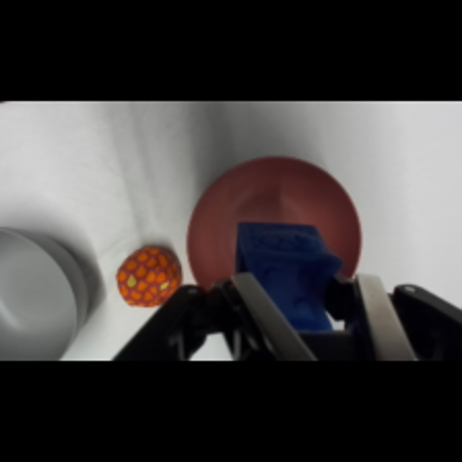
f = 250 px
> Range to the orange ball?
around 25.9 centimeters
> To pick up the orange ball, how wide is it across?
around 6.5 centimeters
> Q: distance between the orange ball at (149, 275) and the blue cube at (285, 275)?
around 17.1 centimeters
